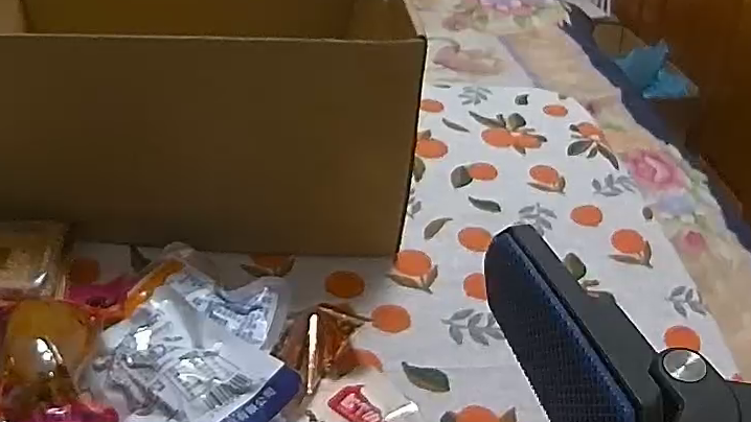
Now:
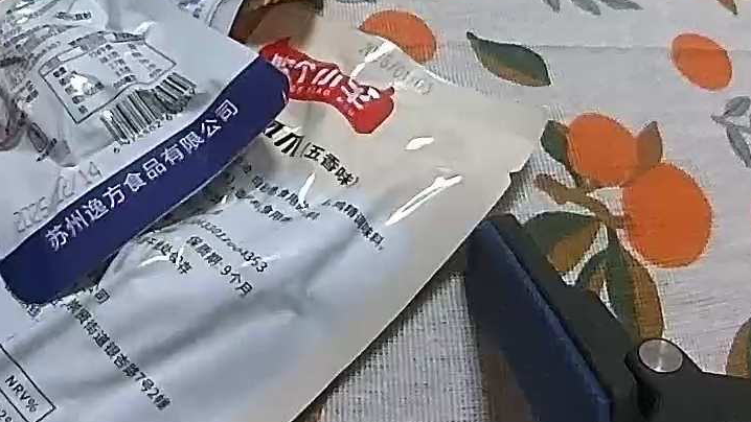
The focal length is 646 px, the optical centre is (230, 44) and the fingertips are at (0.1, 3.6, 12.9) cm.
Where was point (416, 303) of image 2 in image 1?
out of view
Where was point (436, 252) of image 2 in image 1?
out of view
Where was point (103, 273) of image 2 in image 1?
out of view
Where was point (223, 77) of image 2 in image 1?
[266, 376]
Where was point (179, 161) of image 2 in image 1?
[247, 419]
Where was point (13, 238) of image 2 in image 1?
out of view
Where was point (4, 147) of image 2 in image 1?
[143, 414]
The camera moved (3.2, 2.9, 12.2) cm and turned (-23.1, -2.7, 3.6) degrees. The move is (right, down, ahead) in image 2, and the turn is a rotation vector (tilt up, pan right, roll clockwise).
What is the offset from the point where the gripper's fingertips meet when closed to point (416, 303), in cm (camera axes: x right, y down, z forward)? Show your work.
Same point in image 1: out of view, so can't triangulate
Depth ≈ 11.3 cm
Right of the camera ≈ 3.6 cm
Down from the camera ≈ 5.0 cm
From the fingertips = (right, down, depth) − fingertips = (3.6, 5.0, 11.3) − (0.1, 3.6, 12.9) = (3.5, 1.4, -1.6) cm
Is that point where the fingertips would close? maybe
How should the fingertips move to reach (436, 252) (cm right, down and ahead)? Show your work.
Same point in image 1: out of view, so can't triangulate
Depth ≈ 11.2 cm
Right of the camera ≈ 3.9 cm
Down from the camera ≈ 3.9 cm
From the fingertips = (right, down, depth) − fingertips = (3.9, 3.9, 11.2) − (0.1, 3.6, 12.9) = (3.8, 0.3, -1.7) cm
Is that point where the fingertips would close? maybe
